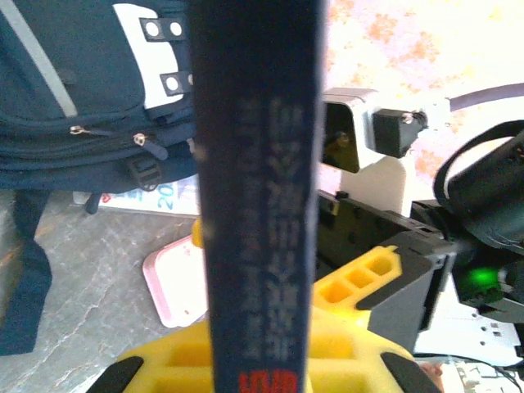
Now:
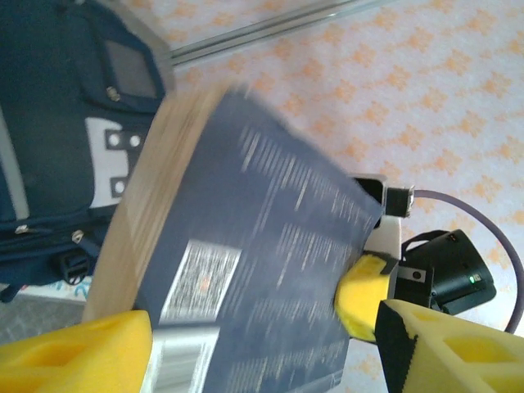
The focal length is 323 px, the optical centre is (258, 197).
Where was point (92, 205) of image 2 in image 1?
[146, 105]
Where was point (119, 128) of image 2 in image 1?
[153, 15]
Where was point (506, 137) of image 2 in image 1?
out of view
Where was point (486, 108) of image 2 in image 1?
out of view
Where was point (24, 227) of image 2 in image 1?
[78, 127]
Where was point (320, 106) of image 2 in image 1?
out of view
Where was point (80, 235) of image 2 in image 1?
[142, 137]
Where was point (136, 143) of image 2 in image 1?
[178, 32]
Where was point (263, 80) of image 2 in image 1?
out of view
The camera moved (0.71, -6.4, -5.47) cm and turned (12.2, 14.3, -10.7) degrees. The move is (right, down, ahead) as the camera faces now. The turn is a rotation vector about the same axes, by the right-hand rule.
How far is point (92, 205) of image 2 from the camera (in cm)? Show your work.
In image 1: (146, 105)
Lens distortion: small
Without the rotation = (146, 105) rotated by (-12.2, -14.3, 10.7) degrees = (68, 141)
Disparity in y = 141 - 205 = -64 px
Pixels from centre = 141 - 197 = -56 px
Depth = (focal length * move down - pixels from centre * move ahead) / disparity = (323 * (-6.4) - (-56) * (-5.47)) / (-64) = (-2067.2 - 306.32) / (-64) = -2373.52 / (-64) = 37.1 cm
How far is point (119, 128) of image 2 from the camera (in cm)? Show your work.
In image 1: (153, 15)
Lens distortion: small
Without the rotation = (153, 15) rotated by (-12.2, -14.3, 10.7) degrees = (102, 61)
Disparity in y = 61 - 128 = -67 px
Pixels from centre = 61 - 197 = -136 px
Depth = (focal length * move down - pixels from centre * move ahead) / disparity = (323 * (-6.4) - (-136) * (-5.47)) / (-67) = (-2067.2 - 743.92) / (-67) = -2811.12 / (-67) = 42.0 cm
